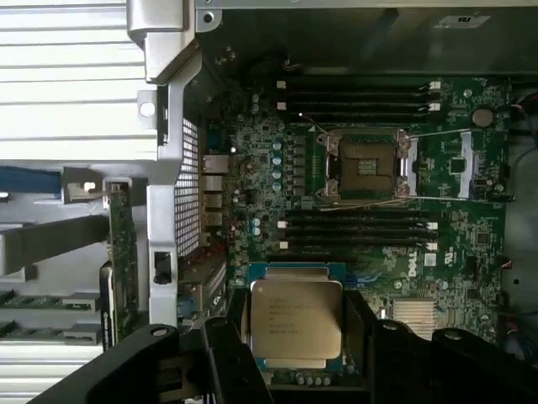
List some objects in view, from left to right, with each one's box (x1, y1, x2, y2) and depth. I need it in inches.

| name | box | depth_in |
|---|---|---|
| green expansion card | [0, 290, 99, 311] | 13.9 |
| green expansion card | [0, 321, 100, 345] | 14.0 |
| green expansion card | [100, 183, 139, 349] | 11.8 |
| green expansion card | [206, 77, 510, 342] | 13.3 |
| metal CPU socket | [251, 279, 343, 369] | 5.3 |
| metal CPU socket | [316, 128, 399, 202] | 13.3 |
| silver heatsink | [393, 298, 437, 340] | 13.5 |

